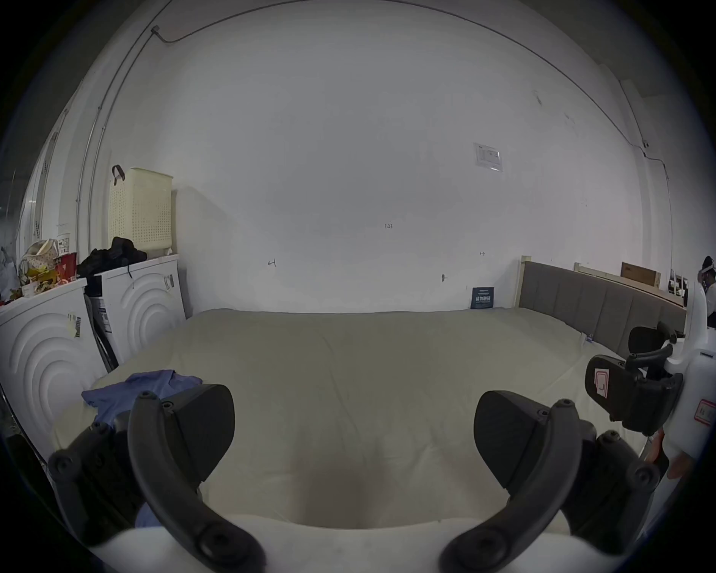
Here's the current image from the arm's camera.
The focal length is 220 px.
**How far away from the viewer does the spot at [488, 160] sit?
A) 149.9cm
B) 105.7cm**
B) 105.7cm

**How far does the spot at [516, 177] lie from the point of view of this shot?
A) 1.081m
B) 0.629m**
A) 1.081m

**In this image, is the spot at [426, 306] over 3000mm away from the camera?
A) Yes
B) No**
B) No

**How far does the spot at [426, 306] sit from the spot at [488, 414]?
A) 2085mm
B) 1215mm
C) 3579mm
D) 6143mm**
B) 1215mm

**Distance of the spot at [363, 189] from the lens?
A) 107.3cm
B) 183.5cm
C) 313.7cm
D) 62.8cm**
A) 107.3cm

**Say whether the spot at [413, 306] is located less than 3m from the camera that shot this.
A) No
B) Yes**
B) Yes

